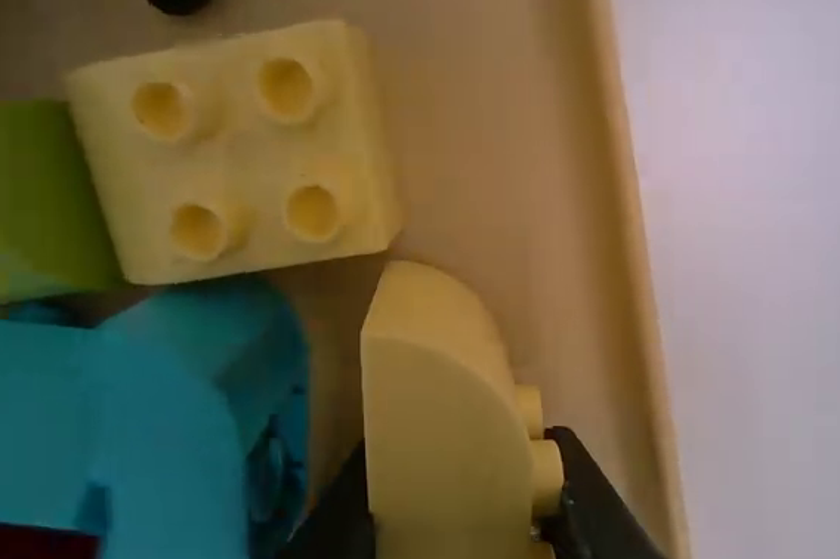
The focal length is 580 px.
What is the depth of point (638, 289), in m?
0.10
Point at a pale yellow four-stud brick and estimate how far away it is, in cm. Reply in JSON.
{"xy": [244, 158], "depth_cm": 7.8}
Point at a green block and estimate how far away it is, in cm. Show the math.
Pixel: (37, 198)
Endpoints: (44, 99), (54, 292)
Apparent span = √((54 - 44)² + (292 - 99)²) = 193 px
Real span ≈ 2.8 cm
Depth = focal length × real span / apparent span = 580 × 2.8 / 193 = 8.4 cm
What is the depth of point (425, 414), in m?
0.07
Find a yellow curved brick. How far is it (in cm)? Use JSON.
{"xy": [435, 410], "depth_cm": 7.0}
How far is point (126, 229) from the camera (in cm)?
8.5
